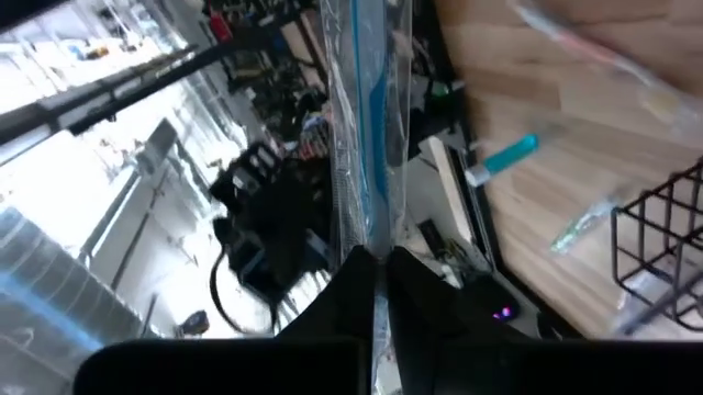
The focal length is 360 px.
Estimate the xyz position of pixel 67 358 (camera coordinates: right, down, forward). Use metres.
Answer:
(-1.712, 0.943, 2.105)

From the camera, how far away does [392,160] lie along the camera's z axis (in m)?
0.102

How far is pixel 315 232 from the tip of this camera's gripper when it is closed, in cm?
16.6

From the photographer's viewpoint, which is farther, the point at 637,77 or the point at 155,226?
the point at 155,226

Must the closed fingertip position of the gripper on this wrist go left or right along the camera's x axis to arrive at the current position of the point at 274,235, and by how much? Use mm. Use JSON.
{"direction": "left", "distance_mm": 68}

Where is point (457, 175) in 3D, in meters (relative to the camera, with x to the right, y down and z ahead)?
(0.197, -0.049, 0.678)

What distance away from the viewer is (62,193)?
2.520 metres

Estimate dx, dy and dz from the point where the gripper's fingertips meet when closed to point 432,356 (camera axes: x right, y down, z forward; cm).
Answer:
(0.4, 0.9, -4.5)

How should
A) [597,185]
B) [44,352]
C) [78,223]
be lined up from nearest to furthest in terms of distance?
[597,185], [44,352], [78,223]

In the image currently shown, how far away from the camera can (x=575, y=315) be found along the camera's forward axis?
57.1 cm

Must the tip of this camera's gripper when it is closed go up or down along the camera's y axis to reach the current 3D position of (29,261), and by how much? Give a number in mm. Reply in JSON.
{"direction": "down", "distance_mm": 322}

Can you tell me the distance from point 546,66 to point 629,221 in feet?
0.579

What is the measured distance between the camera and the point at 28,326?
6.276ft

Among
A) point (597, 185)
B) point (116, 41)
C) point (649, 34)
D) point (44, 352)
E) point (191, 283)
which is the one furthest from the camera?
point (116, 41)

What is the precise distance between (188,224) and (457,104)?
3.583 m

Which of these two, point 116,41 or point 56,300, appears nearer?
point 56,300

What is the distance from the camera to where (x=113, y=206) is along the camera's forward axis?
290.7 cm

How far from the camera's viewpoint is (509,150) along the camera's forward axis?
1.402ft

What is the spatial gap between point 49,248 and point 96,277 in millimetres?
406

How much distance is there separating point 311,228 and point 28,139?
2.936 meters

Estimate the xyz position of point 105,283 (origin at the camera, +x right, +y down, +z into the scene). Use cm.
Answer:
(-179.9, 60.2, 255.7)

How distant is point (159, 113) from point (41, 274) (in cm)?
230.1

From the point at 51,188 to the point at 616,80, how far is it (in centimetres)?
318.7

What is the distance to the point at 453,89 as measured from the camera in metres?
0.522

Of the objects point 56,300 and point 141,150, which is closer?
point 56,300

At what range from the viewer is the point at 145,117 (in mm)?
3627

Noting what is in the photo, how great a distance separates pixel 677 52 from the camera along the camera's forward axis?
9.24 inches
